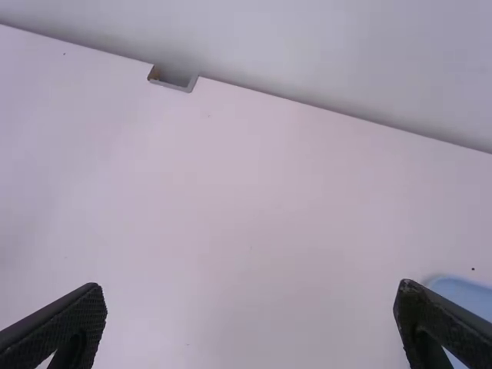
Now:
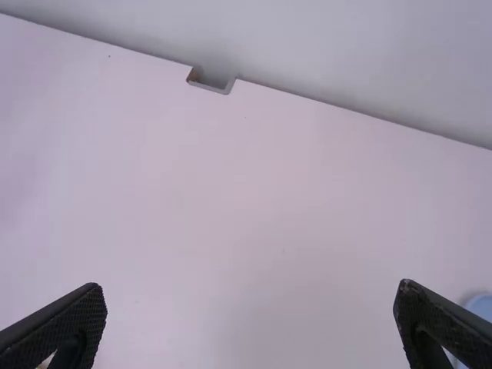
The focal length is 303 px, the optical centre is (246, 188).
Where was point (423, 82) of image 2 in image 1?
[380, 77]
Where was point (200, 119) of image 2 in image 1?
[163, 118]
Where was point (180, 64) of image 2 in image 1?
[140, 62]
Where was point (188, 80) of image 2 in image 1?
[149, 78]
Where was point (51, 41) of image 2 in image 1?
out of view
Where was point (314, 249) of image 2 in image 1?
[283, 244]
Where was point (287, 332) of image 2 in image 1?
[260, 328]
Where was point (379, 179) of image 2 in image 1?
[343, 172]
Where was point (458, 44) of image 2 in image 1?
[410, 41]
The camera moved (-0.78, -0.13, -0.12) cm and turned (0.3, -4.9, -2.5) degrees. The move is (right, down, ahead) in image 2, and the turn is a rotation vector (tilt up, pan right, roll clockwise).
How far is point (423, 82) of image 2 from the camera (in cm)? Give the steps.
In image 1: (380, 77)
Lens distortion: small
With the camera's turn undone = (380, 77) rotated by (-0.3, 4.9, 2.5) degrees = (417, 81)
Parallax in x = 417 - 423 = -6 px, too small to triangulate
Estimated depth ≈ 35.3 cm
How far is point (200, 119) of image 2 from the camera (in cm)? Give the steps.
In image 1: (163, 118)
Lens distortion: small
With the camera's turn undone = (163, 118) rotated by (-0.3, 4.9, 2.5) degrees = (193, 118)
Parallax in x = 193 - 200 = -7 px, too small to triangulate
Estimated depth ≈ 39.4 cm
